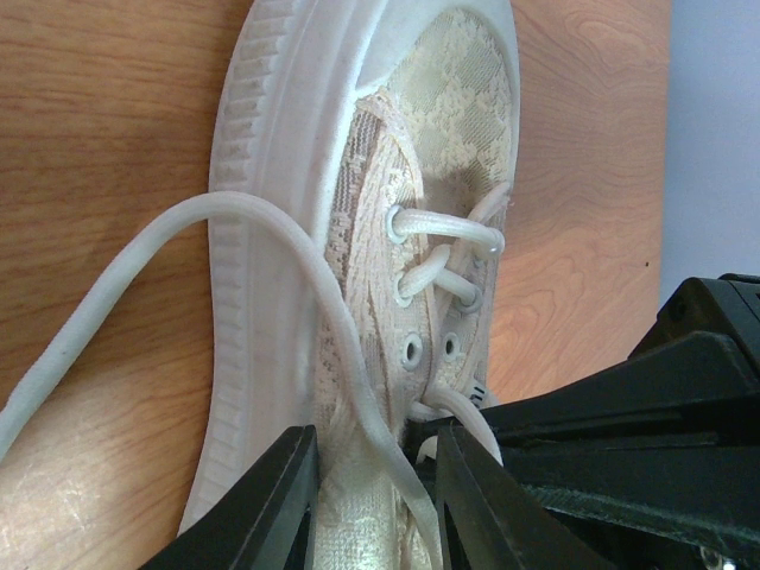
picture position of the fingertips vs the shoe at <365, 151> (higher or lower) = lower
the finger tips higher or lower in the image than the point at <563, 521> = higher
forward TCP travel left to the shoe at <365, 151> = 3.1 centimetres
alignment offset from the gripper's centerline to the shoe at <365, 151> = left by 0.3 centimetres and up by 5.6 centimetres
